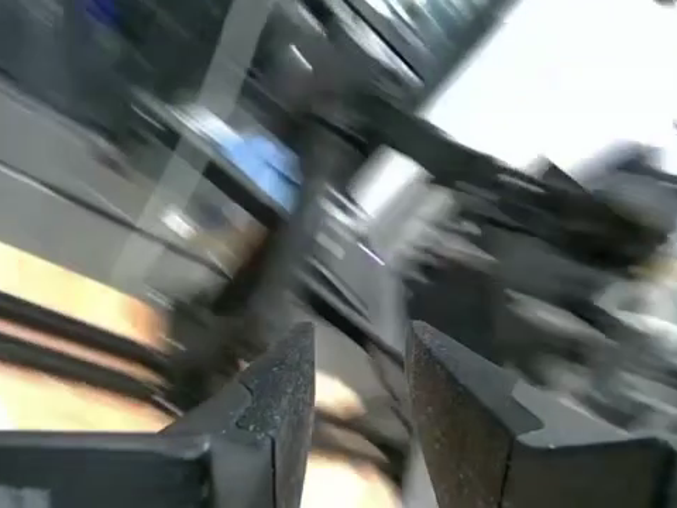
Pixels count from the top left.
The camera is separated from pixel 26,284 by 49.2cm.
The camera is separated from pixel 507,126 by 298.5cm.
The camera is separated from pixel 2,51 by 245.9cm.
